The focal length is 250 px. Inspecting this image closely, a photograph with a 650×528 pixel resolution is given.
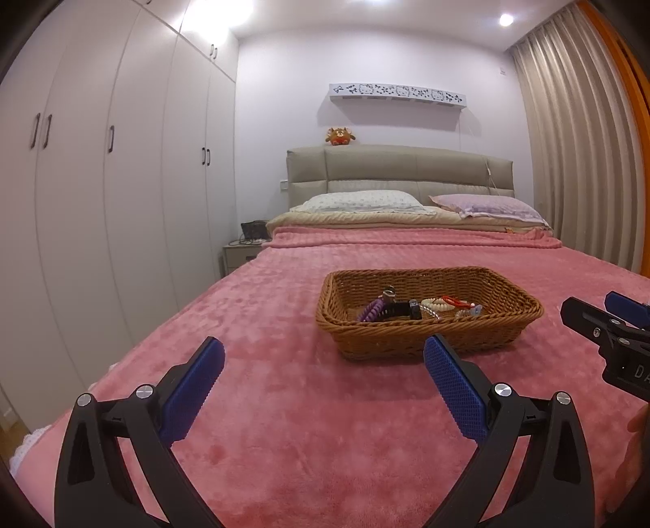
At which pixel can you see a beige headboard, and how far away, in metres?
[398,169], 1.660 metres

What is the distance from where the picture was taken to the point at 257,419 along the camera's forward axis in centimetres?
18.5

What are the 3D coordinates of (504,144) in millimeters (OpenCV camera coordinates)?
(1661, -1150, 1650)

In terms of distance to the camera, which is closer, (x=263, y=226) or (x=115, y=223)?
(x=115, y=223)

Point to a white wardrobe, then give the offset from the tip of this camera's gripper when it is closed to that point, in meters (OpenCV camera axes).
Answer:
(122, 183), offset (-0.891, -0.410, 0.649)

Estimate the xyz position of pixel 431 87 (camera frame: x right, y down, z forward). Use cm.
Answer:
(92.2, -157.5, 160.3)

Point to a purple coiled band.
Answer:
[372,312]

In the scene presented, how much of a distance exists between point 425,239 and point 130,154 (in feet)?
4.570

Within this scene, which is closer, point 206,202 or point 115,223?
point 115,223

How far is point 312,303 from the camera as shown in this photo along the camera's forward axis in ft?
1.435

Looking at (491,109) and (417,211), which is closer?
(417,211)

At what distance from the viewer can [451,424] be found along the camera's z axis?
162 mm

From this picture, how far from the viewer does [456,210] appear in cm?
121.7

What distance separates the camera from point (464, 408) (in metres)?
0.067

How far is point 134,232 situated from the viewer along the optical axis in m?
0.899

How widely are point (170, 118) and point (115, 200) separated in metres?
0.613

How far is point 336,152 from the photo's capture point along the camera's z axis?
5.550 ft

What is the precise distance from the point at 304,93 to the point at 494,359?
2.214 m

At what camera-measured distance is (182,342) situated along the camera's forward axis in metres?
0.302

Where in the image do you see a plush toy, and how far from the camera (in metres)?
(339, 136), 1.723 metres

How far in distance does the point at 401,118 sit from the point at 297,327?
2.016 metres

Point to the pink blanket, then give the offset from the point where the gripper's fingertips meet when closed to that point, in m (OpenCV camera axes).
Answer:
[284,427], offset (-0.033, 0.098, 0.047)
